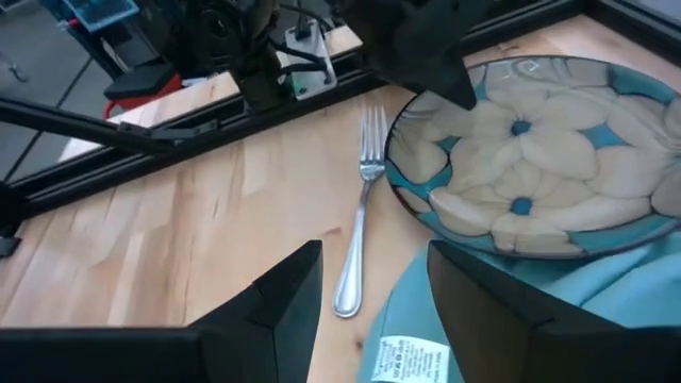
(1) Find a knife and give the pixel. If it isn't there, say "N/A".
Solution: N/A
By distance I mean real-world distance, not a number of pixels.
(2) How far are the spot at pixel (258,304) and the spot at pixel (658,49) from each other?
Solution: 16.3 inches.
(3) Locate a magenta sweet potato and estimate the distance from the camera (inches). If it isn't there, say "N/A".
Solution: N/A
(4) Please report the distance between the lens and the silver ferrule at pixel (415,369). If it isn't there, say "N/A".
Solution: N/A
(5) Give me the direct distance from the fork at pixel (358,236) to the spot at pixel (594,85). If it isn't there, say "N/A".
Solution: 9.2 inches.
